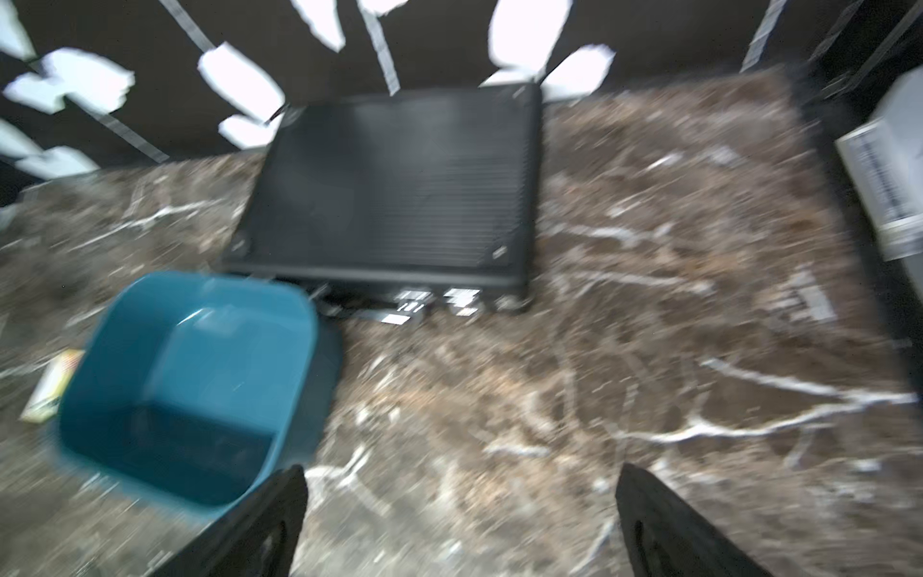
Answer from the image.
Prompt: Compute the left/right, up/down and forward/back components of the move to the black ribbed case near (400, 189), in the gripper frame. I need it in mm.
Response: It's 53 mm left, 38 mm up and 235 mm forward in the gripper's frame.

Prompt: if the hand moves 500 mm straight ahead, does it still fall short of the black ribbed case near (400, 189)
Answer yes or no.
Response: no

